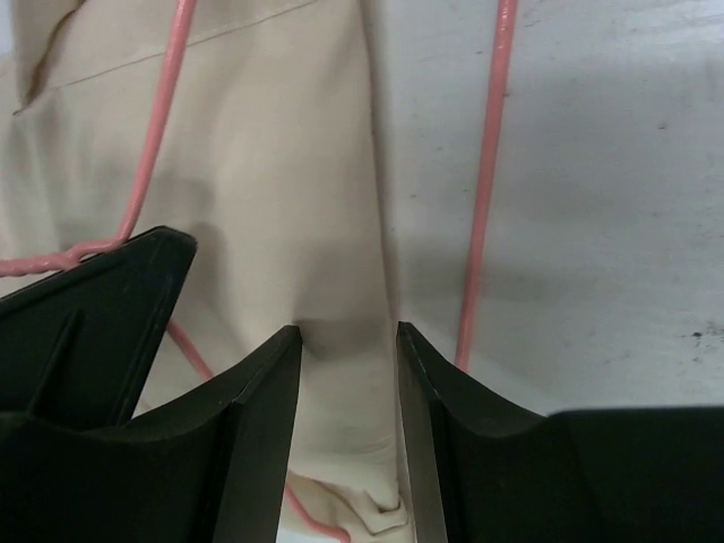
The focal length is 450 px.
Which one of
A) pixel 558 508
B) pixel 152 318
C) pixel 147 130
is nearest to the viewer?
pixel 558 508

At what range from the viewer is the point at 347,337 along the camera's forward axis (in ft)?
0.512

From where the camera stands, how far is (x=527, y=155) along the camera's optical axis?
0.381 feet

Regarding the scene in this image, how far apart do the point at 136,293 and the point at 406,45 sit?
0.342ft

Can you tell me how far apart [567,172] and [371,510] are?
0.486ft

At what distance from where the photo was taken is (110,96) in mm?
154

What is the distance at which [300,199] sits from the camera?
0.142m

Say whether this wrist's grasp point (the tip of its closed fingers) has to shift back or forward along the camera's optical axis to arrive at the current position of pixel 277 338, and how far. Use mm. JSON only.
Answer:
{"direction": "back", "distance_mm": 22}

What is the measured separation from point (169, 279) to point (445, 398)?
8.9 cm

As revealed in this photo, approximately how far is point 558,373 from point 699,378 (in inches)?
1.35

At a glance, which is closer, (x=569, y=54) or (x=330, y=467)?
(x=569, y=54)

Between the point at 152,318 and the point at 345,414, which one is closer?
the point at 152,318

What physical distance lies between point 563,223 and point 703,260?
31 mm

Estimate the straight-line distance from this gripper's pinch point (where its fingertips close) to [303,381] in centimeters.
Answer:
3.2

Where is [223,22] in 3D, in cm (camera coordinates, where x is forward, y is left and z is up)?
(13.3, 4.2, 7.6)

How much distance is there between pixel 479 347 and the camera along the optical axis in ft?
0.479

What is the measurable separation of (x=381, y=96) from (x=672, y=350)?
105 millimetres

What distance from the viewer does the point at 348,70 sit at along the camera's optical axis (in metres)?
0.128

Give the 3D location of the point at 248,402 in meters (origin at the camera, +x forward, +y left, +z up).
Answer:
(0.083, 0.022, -0.024)

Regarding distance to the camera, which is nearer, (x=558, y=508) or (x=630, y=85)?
(x=558, y=508)

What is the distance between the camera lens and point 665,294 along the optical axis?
0.354 ft

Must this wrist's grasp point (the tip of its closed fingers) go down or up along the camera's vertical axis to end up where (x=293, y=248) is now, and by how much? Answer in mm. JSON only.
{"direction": "up", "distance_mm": 28}

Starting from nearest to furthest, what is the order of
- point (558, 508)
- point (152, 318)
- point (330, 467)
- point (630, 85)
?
point (558, 508)
point (630, 85)
point (152, 318)
point (330, 467)

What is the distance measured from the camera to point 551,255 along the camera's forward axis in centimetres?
12.1

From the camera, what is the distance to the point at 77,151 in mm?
167

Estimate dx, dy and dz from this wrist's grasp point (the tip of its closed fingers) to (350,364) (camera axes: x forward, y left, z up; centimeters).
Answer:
(1.1, 0.0, -1.3)

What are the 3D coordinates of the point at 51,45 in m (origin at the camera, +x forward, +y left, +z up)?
(0.154, 0.109, 0.080)
